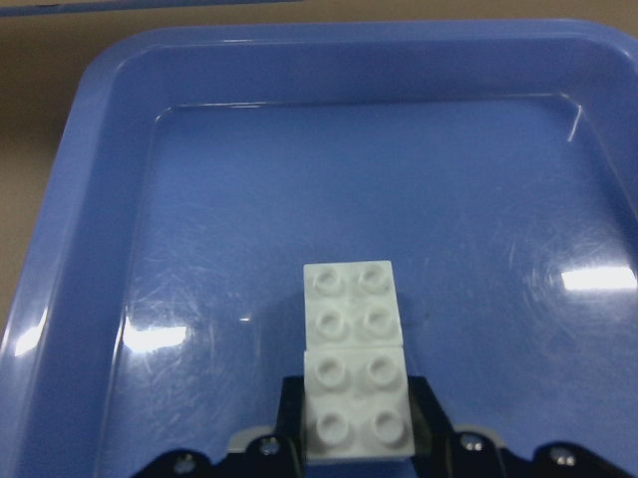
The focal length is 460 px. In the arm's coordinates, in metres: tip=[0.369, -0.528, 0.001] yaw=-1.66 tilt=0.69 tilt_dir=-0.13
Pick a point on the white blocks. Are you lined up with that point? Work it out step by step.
White blocks: at (355, 338)
Spot straight below the gripper: (356, 408)
Error right in the picture ≈ -0.001 m
Error up in the picture ≈ 0.018 m
Picture right, in the arm's axes = (cos(yaw), sin(yaw)) = (cos(-1.66), sin(-1.66)) = (-0.089, -0.996)
Picture up, in the arm's axes = (-sin(yaw), cos(yaw)) = (0.996, -0.089)
Move = error right × picture right + error up × picture up = -0.001 × (-0.089, -0.996) + 0.018 × (0.996, -0.089) = (0.018, -0.001) m
Goal = tip + move = (0.369, -0.528) + (0.018, -0.001) = (0.387, -0.529) m
Distance to move = √(0.018² + (-0.001)²) = 0.018 m
Lined up (within 0.02 m)? 0.018 < 0.02, so yes
